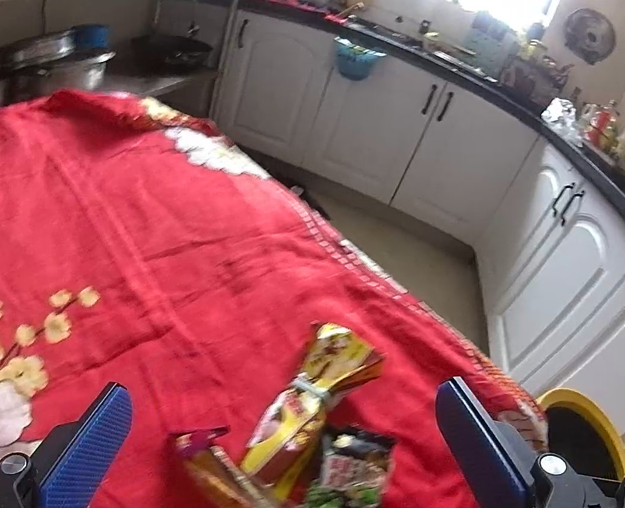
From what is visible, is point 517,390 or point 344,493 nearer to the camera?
point 344,493

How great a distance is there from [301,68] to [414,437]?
1380mm

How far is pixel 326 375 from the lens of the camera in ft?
0.737

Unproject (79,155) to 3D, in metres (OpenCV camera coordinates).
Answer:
(-0.256, -0.116, 0.350)

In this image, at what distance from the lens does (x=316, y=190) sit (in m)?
1.616

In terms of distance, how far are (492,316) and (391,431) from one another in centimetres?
107.7

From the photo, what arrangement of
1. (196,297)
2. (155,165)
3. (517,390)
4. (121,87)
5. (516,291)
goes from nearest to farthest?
(196,297), (517,390), (155,165), (121,87), (516,291)

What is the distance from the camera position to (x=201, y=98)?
4.719ft

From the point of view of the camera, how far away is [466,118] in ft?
4.141

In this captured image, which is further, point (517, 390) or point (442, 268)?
point (442, 268)

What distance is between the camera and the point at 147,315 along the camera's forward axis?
23.3 centimetres

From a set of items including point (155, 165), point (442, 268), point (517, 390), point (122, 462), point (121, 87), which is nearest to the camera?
point (122, 462)

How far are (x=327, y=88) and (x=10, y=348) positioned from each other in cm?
138.5

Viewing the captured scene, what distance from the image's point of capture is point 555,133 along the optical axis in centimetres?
104.6

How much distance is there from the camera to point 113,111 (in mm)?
394

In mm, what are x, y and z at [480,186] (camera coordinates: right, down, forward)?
(681, -281, 1395)

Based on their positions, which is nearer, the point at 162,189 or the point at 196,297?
the point at 196,297

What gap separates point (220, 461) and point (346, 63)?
1304 millimetres

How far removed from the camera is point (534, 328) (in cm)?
87.3

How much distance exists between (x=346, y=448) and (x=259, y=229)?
0.686 ft

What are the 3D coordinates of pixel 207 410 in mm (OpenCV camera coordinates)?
(-62, 93, 202)

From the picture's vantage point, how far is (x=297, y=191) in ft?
5.092

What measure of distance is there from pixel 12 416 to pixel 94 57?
2.855ft
